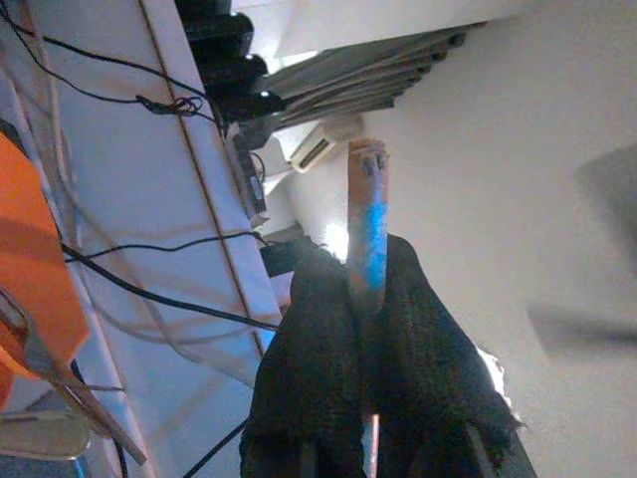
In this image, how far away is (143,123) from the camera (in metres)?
0.478

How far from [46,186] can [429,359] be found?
0.494 meters

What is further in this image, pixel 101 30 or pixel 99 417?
pixel 101 30

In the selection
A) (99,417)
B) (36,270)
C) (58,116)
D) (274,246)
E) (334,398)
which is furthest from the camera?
(274,246)

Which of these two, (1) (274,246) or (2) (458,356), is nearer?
(2) (458,356)

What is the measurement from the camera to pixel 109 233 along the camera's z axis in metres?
0.449

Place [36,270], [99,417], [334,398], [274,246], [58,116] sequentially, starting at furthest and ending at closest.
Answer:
[274,246] > [58,116] > [36,270] > [99,417] > [334,398]

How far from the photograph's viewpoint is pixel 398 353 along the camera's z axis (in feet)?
0.210

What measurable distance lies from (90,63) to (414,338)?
1.754ft

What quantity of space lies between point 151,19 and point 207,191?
212mm

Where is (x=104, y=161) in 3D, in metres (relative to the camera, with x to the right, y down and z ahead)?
(-0.249, -0.091, 0.458)

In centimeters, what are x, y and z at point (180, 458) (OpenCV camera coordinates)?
(-16.4, 25.8, 46.9)

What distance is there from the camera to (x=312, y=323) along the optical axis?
6.8 cm

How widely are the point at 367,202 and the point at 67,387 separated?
0.250 m

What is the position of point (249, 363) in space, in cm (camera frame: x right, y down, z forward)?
(-8.8, 15.5, 50.1)

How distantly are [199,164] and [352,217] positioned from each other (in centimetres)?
44.5

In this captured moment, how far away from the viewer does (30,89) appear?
0.434 meters

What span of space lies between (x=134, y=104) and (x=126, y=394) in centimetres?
34.4

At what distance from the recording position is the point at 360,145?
73 millimetres

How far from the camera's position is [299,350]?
65 millimetres

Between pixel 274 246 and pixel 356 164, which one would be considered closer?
pixel 356 164

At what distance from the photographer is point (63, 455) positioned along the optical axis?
0.160 m

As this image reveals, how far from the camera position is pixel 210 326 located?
48.7cm
